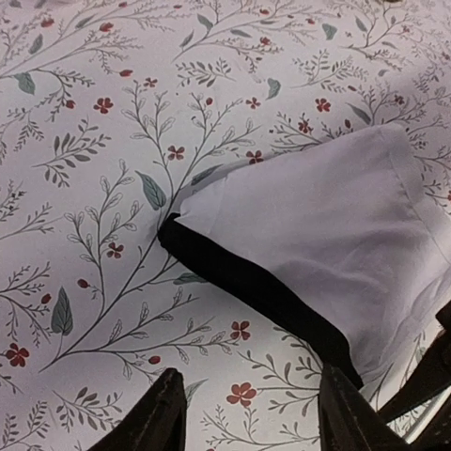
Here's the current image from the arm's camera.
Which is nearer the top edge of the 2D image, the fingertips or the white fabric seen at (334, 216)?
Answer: The white fabric seen at (334, 216)
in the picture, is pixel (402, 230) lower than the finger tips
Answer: No
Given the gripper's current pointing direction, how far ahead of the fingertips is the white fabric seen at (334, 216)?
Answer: 6.2 inches
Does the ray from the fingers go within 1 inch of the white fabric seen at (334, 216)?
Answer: No
